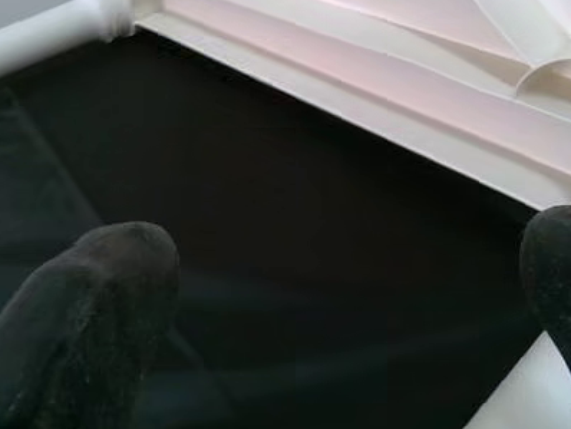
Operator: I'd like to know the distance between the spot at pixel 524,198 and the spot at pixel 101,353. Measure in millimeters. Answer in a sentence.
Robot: The Euclidean distance from the spot at pixel 524,198 to the spot at pixel 101,353 measures 307 millimeters.
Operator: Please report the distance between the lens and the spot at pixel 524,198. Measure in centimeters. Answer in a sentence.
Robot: From the lens, the spot at pixel 524,198 is about 33.3 centimeters away.
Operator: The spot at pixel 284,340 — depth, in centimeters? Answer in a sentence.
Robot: Seen from the camera, the spot at pixel 284,340 lies at a depth of 30.2 centimeters.
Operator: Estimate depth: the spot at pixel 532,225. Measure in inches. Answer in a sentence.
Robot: Relative to the camera, the spot at pixel 532,225 sits at a depth of 3.9 inches.
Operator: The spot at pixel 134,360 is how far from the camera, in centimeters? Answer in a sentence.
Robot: The distance between the lens and the spot at pixel 134,360 is 8.3 centimeters.
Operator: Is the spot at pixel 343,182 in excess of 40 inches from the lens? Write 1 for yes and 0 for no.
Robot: 0
